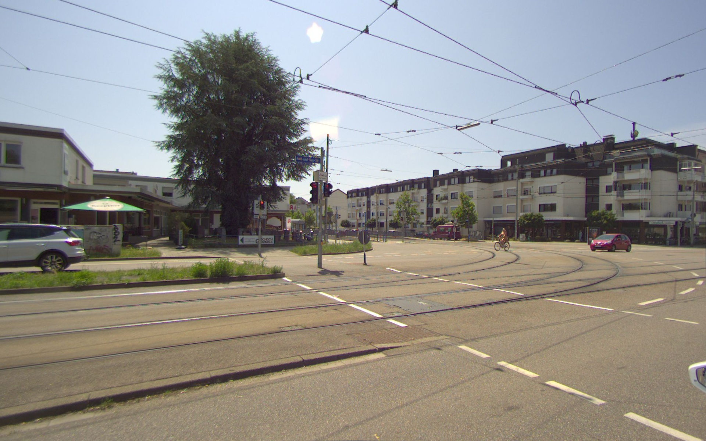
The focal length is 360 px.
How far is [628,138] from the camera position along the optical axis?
185ft

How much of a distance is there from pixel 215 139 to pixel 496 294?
30152mm

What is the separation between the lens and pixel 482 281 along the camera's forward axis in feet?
35.1

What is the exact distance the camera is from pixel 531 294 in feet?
28.4

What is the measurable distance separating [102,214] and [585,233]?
54288 mm

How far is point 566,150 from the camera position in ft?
202

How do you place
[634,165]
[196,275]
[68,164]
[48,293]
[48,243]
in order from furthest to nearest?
[634,165]
[68,164]
[48,243]
[196,275]
[48,293]

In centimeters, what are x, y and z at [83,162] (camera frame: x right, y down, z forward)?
(-2259, -485, 3004)

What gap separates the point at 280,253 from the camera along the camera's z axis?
21.6 m

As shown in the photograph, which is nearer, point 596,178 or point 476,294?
point 476,294

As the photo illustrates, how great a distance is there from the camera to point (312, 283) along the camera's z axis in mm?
9851

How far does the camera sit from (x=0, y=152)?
2073cm

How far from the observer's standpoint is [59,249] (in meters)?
11.7

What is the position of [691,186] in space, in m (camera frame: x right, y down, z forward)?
(52.93, -5.50, 57.03)

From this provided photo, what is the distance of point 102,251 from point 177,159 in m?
24.7

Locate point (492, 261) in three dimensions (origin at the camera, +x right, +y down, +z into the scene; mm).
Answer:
(6397, 1738, 16977)

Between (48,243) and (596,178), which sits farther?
(596,178)

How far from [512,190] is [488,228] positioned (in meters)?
7.89

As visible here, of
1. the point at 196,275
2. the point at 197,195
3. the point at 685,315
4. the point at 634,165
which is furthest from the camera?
the point at 634,165

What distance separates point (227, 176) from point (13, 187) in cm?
1468

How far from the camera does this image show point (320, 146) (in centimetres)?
3477

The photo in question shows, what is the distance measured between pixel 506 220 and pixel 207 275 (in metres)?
61.0

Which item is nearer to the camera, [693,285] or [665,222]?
[693,285]
